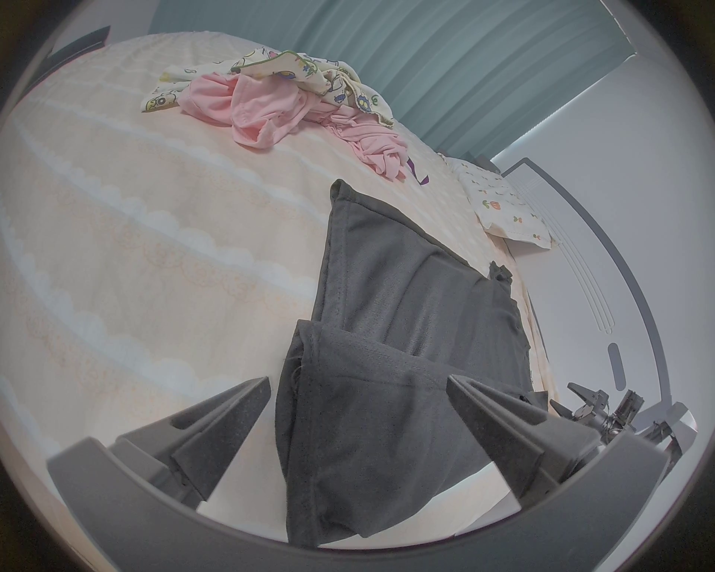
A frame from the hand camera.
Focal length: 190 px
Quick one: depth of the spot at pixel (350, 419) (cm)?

10 cm.

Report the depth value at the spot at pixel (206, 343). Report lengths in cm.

8 cm.

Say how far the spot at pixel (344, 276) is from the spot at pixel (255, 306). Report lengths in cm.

7 cm.

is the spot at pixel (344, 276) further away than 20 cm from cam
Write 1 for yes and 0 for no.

0

